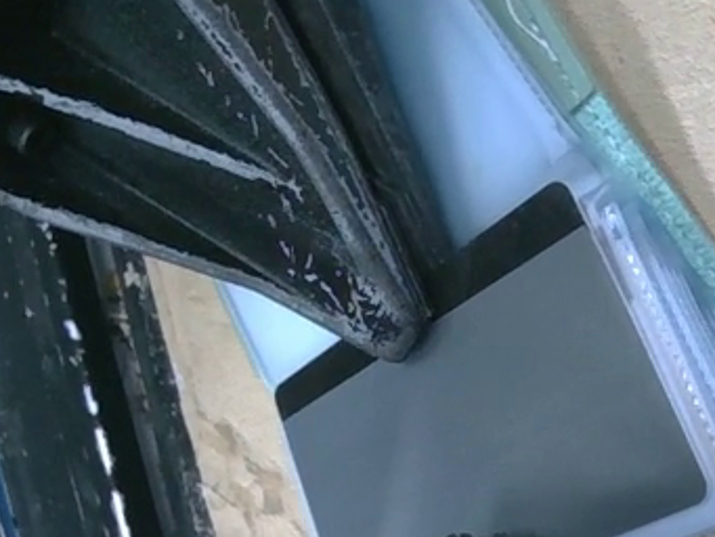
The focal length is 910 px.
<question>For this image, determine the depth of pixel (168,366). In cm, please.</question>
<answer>24.8 cm</answer>
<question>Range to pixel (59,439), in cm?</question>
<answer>28.0 cm</answer>
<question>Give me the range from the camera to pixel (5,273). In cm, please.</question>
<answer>29.0 cm</answer>
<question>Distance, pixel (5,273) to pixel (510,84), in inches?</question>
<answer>7.4 in</answer>
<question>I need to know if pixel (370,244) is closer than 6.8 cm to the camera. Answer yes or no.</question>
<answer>no</answer>
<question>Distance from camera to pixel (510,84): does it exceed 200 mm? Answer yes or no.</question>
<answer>no</answer>
